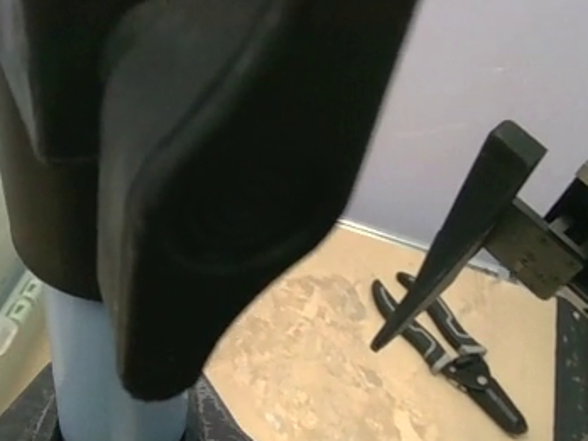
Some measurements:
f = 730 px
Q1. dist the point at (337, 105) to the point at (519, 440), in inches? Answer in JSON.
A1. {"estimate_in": 23.1}

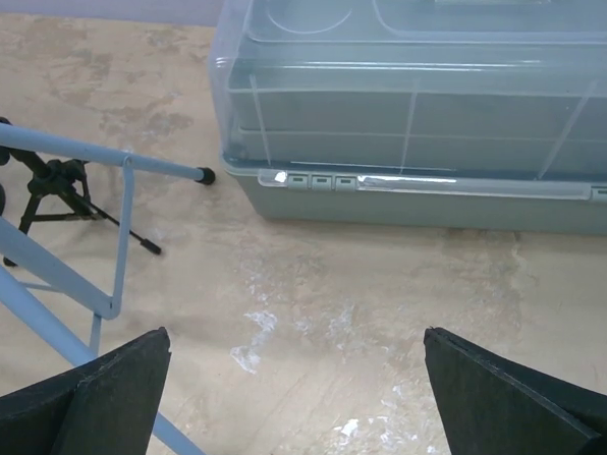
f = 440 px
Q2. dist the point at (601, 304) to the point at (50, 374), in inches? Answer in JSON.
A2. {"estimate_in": 20.8}

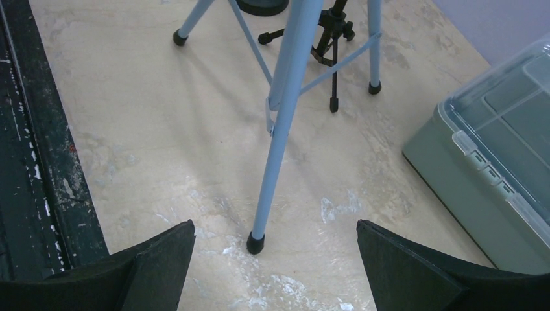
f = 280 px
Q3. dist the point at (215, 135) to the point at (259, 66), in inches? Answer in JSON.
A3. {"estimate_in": 5.5}

